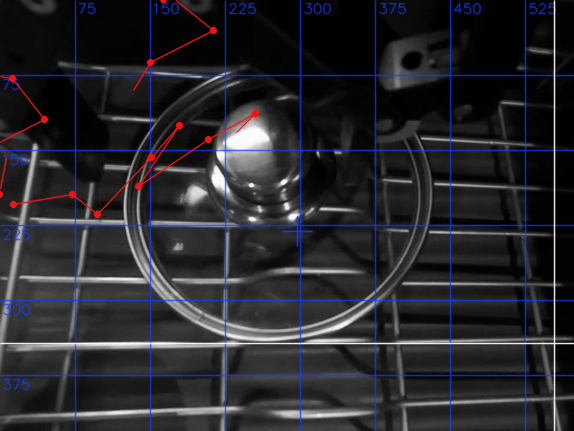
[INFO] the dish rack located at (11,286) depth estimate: 18.0 centimetres.
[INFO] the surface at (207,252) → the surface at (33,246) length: 9.1 centimetres.
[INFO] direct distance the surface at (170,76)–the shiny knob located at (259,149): 13.1 centimetres.
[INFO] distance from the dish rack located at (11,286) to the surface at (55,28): 13.9 centimetres.
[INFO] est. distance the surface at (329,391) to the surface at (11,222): 19.2 centimetres.
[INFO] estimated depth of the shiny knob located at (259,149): 17.7 centimetres.
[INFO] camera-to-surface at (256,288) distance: 24.7 centimetres.
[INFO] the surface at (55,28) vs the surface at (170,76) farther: The surface at (170,76).
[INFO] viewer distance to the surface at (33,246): 24.2 centimetres.
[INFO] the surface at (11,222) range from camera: 24.3 centimetres.
